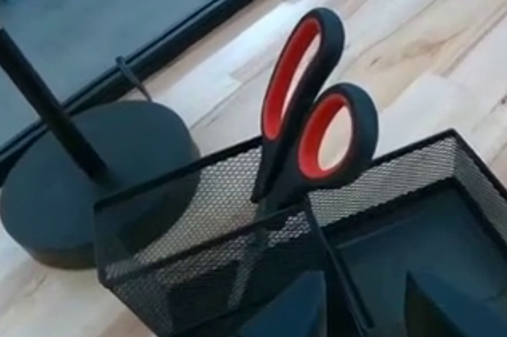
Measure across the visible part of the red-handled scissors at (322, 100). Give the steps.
Physical size ≈ 7.3 cm
Edges: (312, 190), (332, 11)
Apparent size = sqrt((332 - 312)^2 + (190 - 11)^2) = 180 px
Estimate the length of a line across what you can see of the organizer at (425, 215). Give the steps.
Physical size ≈ 20.5 cm
Edges: (148, 325), (498, 180)
Apparent size = sqrt((498 - 148)^2 + (325 - 180)^2) = 379 px
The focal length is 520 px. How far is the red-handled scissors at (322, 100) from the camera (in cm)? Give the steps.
Distance from the camera = focal length * physical size / apparent size = 520 * 7.3 / 180 = 21.1 cm
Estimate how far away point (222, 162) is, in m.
0.276
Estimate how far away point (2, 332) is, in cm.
34.5
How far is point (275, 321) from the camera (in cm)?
7.9
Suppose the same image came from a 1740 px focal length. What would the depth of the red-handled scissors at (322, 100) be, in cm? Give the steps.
Distance from the camera = focal length * physical size / apparent size = 1740 * 7.3 / 180 = 70.6 cm
